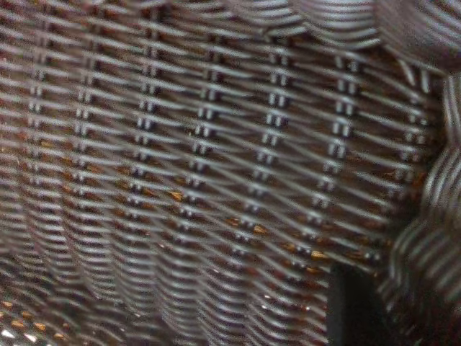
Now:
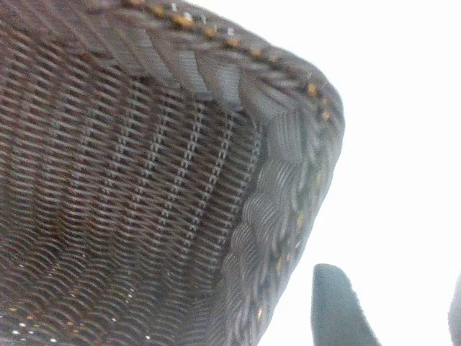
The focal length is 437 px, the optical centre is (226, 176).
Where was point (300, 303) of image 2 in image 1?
out of view
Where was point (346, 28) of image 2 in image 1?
out of view
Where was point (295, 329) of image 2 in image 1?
out of view
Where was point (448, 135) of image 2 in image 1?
out of view
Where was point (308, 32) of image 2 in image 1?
out of view
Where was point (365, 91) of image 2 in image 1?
out of view
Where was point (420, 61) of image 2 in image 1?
out of view
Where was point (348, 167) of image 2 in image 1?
out of view
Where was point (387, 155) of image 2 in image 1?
out of view
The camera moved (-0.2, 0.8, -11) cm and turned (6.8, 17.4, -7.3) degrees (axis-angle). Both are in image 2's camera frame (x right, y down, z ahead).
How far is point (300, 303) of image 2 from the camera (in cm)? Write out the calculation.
Match in image 1: out of view, so can't triangulate
Estimated depth ≈ 35.5 cm
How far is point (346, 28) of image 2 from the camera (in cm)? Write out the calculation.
Match in image 1: out of view, so can't triangulate
Estimated depth ≈ 33.4 cm
